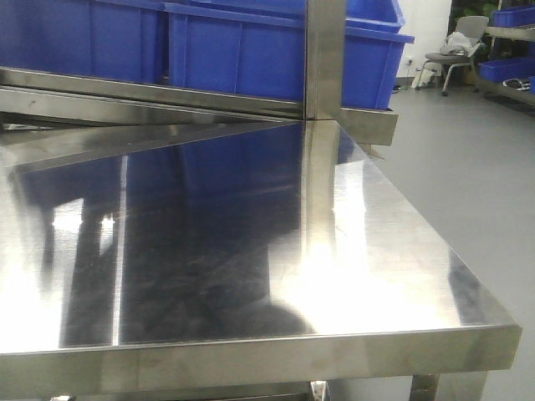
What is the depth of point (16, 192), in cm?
81.4
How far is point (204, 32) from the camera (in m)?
0.781
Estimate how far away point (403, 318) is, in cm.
27.5
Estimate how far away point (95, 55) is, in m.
0.859
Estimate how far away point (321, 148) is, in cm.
78.8
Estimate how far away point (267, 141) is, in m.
0.865
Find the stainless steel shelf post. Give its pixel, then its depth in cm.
(326, 20), 70.7 cm
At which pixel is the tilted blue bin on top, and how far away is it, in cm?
(391, 19), 83.2 cm
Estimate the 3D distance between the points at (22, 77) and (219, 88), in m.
0.361
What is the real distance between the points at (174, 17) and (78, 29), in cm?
22.0
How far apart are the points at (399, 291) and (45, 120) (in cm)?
77.5
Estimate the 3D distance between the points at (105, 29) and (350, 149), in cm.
57.4
